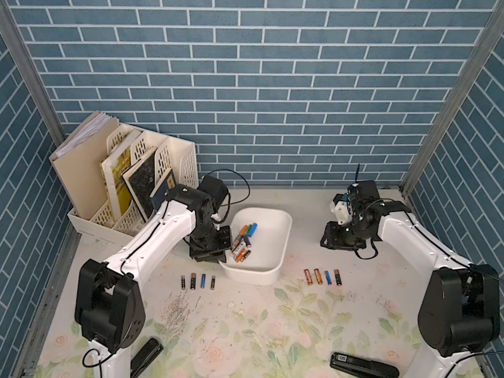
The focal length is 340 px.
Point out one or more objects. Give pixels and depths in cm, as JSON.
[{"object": "white perforated file organizer", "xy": [117, 214], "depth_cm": 105.6}, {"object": "black cover book", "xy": [139, 179], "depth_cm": 99.5}, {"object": "beige paper folder", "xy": [78, 160], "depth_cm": 91.2}, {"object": "yellow cover book", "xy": [112, 168], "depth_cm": 91.6}, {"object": "black stapler", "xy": [385, 374], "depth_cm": 79.4}]
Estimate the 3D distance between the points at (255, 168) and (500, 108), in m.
0.711
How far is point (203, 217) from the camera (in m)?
0.653
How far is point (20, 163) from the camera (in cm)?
90.6
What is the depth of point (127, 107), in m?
1.022
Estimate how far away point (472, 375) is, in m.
0.834
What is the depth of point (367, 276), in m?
1.027
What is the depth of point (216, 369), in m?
0.837
